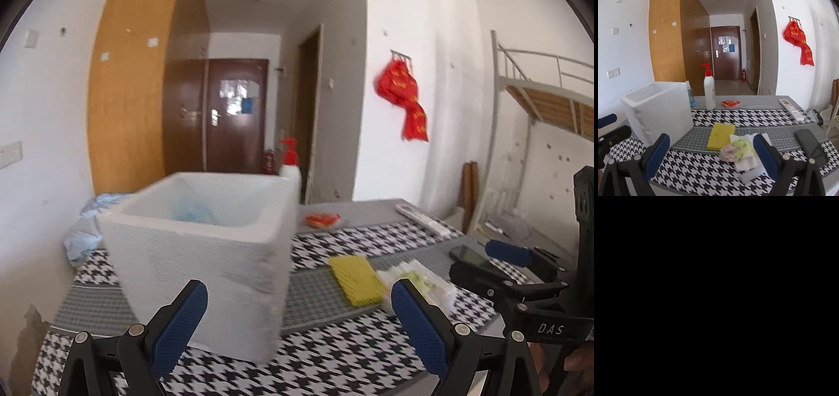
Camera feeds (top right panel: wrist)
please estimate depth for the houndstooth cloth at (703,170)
Looks like 21 centimeters.
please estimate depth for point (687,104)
Looks like 32 centimeters.
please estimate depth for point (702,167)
Looks like 22 centimeters.
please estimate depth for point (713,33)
Looks like 339 centimeters.
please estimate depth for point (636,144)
Looks like 27 centimeters.
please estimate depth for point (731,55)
Looks like 369 centimeters.
